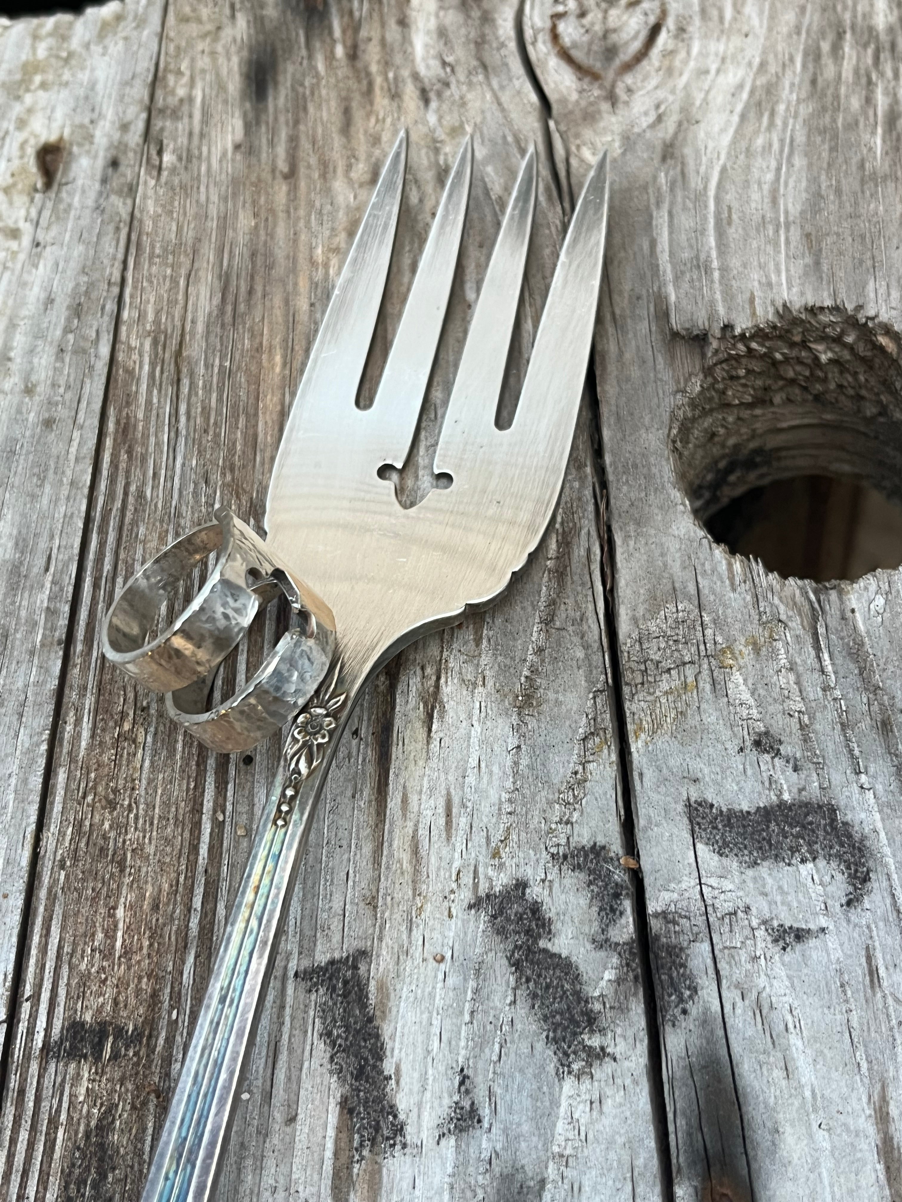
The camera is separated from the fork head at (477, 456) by 19.2 cm.
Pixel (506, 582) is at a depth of 18.2 cm.
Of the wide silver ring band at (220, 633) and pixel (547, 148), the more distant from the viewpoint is pixel (547, 148).
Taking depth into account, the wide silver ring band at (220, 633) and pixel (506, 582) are 4.8 cm apart.
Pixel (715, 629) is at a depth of 18.3 cm.
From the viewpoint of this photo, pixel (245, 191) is 23.3 cm away.
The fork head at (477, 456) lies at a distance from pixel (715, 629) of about 4.6 cm.
